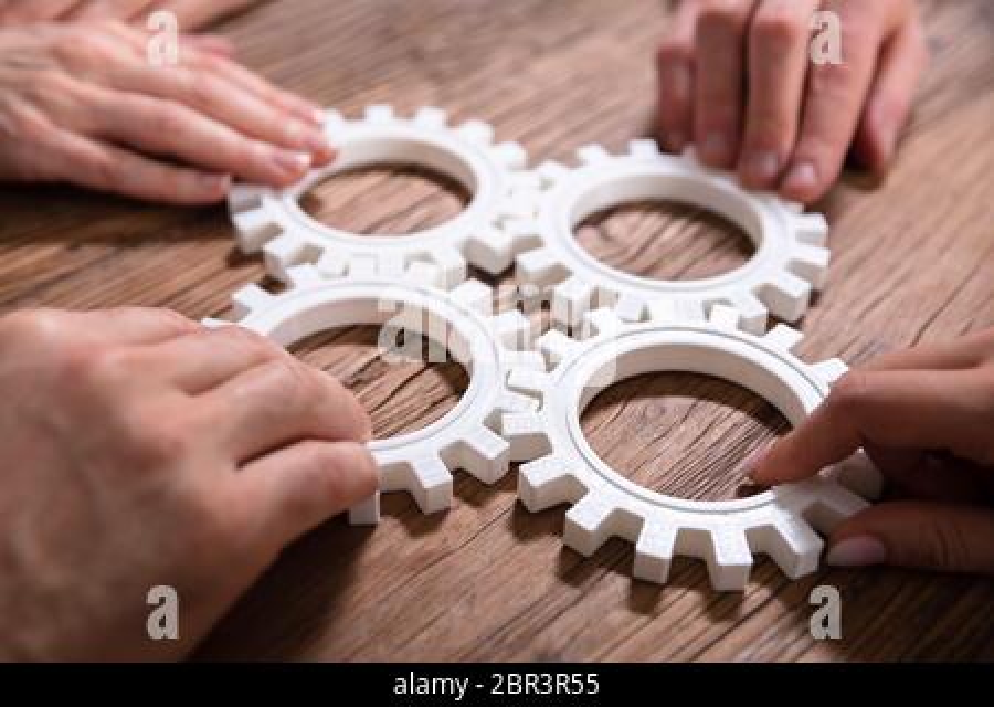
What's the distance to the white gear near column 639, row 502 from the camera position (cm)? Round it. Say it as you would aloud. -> forty-five centimetres
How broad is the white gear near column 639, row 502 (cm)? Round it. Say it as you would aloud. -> ten centimetres
